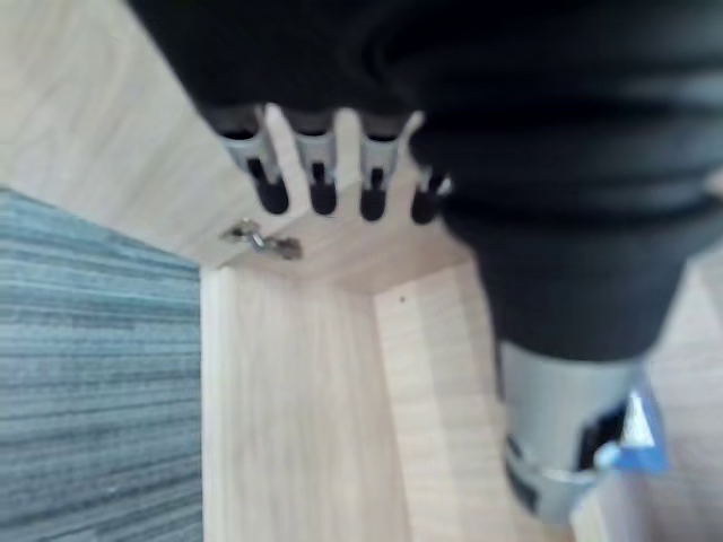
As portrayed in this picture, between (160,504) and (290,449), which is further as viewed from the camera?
(290,449)

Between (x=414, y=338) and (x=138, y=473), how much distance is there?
45.2 cm

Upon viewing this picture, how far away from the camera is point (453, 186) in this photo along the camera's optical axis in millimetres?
62

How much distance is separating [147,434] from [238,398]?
10.8cm

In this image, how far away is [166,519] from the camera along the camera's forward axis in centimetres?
40.2

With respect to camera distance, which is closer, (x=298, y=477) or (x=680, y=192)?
(x=680, y=192)

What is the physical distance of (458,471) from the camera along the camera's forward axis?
0.571 m

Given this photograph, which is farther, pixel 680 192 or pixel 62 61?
pixel 62 61

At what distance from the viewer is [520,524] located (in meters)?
0.507

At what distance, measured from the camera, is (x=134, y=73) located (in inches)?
9.08

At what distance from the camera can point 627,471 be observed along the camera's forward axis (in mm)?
311

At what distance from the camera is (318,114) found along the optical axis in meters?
0.078

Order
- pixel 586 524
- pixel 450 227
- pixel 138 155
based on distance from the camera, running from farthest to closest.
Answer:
pixel 138 155, pixel 586 524, pixel 450 227

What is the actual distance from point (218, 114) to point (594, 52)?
0.070 metres

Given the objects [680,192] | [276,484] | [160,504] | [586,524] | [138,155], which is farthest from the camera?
[276,484]

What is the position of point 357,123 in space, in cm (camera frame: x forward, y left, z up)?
(26.8, 1.0, 12.0)

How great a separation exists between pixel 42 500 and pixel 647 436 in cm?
55.6

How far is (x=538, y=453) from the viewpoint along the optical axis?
0.085 m

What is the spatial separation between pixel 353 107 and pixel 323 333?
54.6 centimetres

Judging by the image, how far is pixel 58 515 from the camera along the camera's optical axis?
33.1cm

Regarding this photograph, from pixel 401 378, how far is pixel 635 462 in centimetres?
41.3

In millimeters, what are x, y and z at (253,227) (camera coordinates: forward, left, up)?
(398, 135, 59)

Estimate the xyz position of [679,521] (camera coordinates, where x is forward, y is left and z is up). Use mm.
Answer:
(401, -374, -295)
